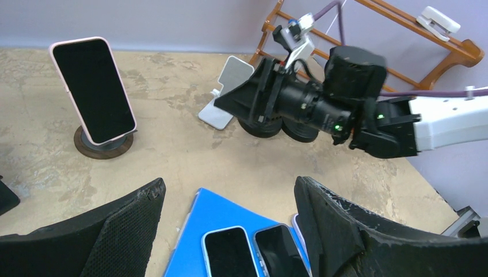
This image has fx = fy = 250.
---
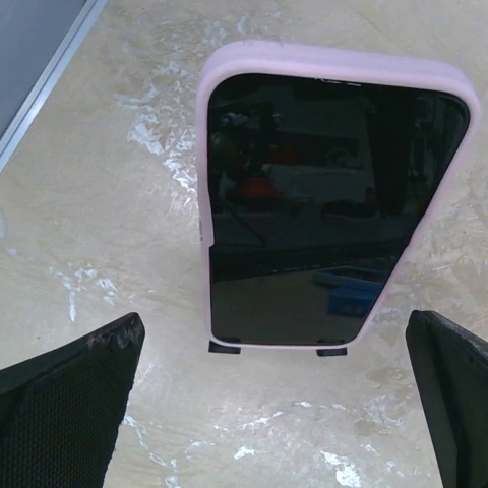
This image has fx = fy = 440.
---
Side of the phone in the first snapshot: left.
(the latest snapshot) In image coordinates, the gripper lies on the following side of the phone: left.
